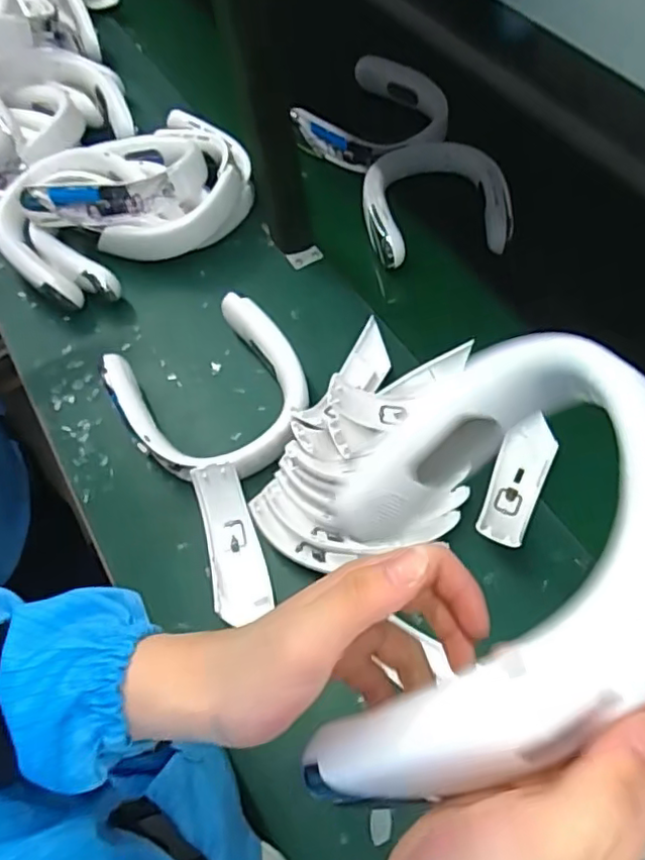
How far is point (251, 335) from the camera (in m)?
0.630
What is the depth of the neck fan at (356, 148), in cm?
89.8
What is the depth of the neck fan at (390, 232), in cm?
80.5
